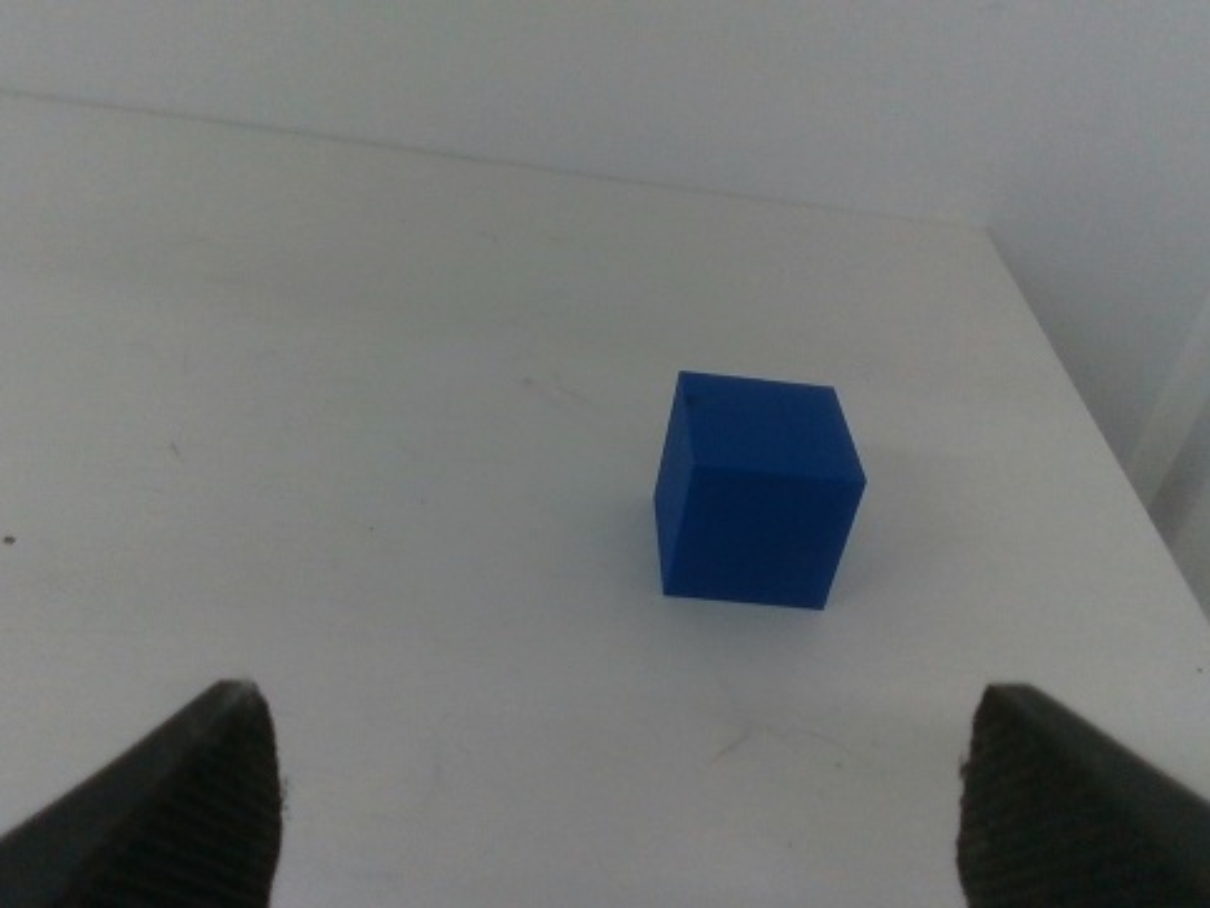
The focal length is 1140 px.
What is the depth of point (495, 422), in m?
0.424
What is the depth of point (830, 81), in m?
0.593
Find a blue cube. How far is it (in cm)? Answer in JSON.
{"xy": [760, 488], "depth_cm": 33.0}
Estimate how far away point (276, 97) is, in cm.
60.7
